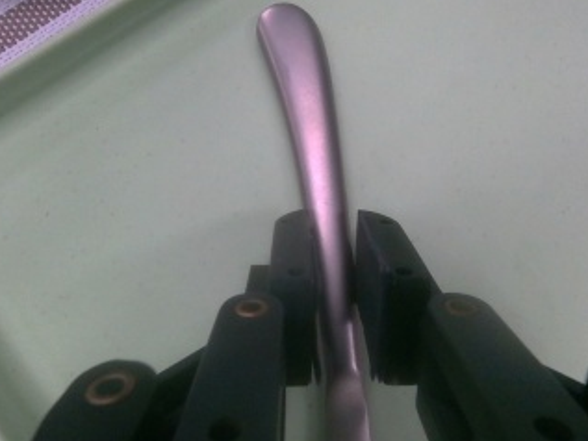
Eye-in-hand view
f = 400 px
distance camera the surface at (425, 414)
7.3 cm
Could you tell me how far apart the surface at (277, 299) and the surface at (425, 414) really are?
3.4 cm
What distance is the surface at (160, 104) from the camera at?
11.9 cm
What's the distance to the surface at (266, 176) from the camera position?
11.8 cm
